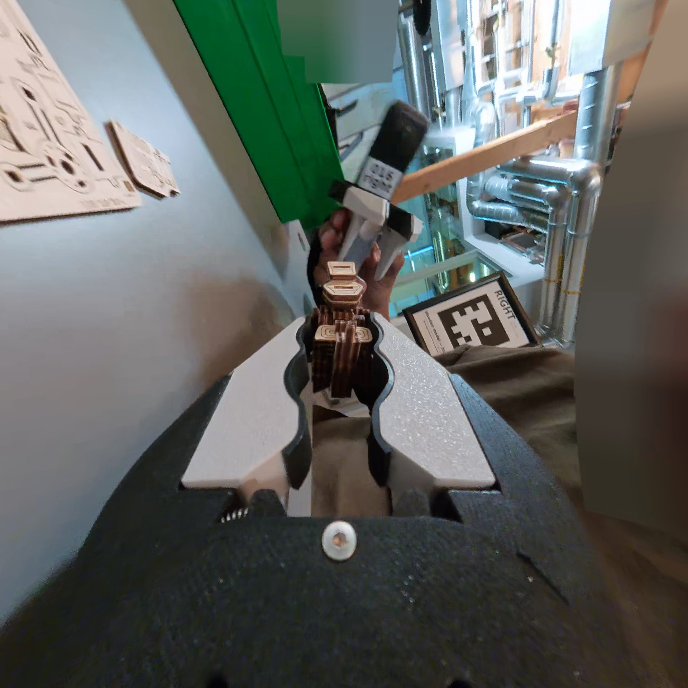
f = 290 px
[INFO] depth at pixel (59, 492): 0.070 m.
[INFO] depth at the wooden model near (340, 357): 0.116 m.
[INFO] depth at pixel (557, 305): 2.845 m.
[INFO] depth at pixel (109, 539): 0.054 m.
